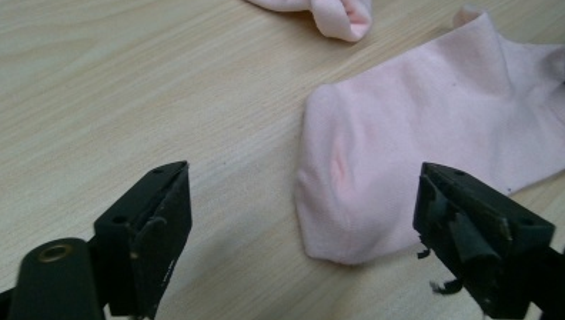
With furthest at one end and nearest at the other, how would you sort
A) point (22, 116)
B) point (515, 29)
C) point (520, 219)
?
1. point (515, 29)
2. point (22, 116)
3. point (520, 219)

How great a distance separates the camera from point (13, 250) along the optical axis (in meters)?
0.107

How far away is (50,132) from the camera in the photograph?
0.427 ft

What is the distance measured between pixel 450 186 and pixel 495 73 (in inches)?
4.22

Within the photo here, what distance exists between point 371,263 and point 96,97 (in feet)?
0.457

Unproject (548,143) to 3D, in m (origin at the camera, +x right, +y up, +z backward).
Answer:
(0.123, 0.008, -0.145)

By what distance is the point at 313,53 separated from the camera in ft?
0.542

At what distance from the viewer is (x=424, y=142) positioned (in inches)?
5.45

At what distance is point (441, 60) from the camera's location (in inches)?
6.22

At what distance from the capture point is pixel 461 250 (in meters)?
0.073

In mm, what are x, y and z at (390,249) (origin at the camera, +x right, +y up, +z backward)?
(41, -34, -118)

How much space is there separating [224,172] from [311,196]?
37mm

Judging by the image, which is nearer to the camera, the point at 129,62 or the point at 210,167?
the point at 210,167

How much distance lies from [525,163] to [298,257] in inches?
4.33

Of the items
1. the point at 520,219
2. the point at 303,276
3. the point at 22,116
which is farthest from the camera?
the point at 22,116

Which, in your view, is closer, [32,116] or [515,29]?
[32,116]

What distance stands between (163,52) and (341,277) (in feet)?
0.444

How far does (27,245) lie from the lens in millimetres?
108

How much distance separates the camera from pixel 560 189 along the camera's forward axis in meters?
0.139

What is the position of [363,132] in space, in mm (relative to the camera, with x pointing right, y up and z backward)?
(37, 13, -144)

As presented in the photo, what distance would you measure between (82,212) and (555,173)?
20.3 cm

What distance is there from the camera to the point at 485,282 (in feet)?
0.220

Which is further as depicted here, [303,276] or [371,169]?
[371,169]
